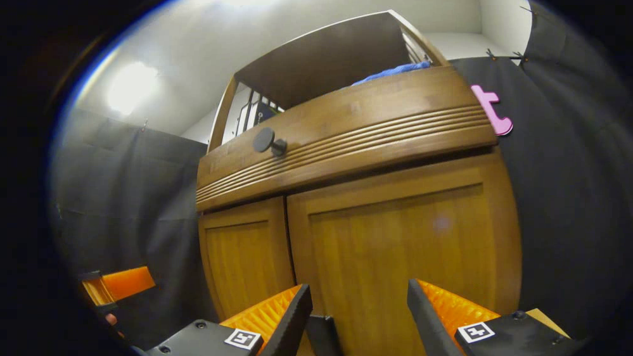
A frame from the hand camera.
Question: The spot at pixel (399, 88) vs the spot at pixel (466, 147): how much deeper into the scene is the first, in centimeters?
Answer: 6.0 cm

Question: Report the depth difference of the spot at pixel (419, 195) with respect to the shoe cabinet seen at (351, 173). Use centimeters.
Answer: -4.4 cm

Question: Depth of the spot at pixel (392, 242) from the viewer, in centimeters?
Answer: 19.1 cm

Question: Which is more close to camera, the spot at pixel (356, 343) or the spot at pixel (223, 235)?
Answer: the spot at pixel (356, 343)

